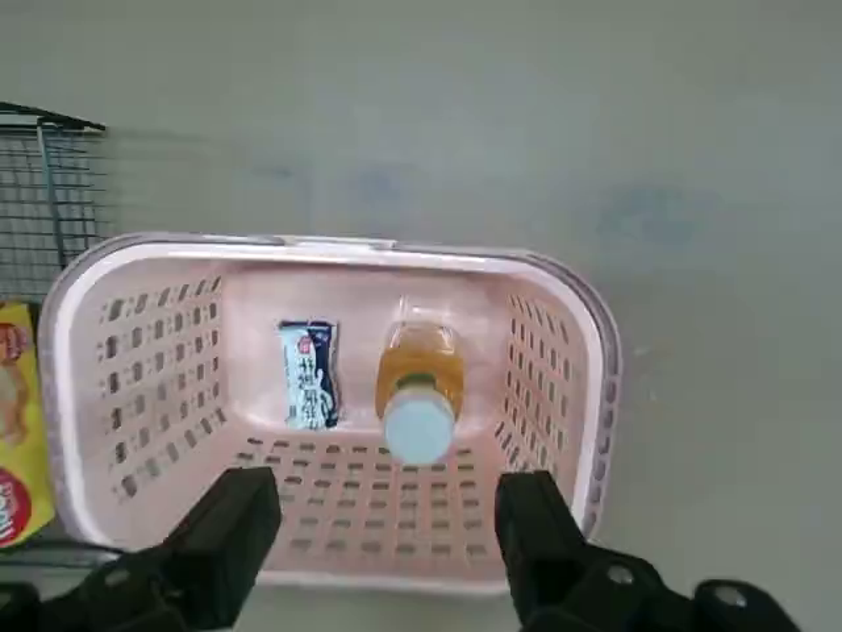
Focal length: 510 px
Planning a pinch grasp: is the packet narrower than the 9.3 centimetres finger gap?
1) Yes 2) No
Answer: 1
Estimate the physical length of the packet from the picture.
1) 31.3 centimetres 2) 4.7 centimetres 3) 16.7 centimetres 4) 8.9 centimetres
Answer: 4
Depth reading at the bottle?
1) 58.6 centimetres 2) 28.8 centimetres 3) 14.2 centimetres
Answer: 2
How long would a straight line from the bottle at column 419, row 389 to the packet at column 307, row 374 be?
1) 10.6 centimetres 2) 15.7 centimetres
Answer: 2
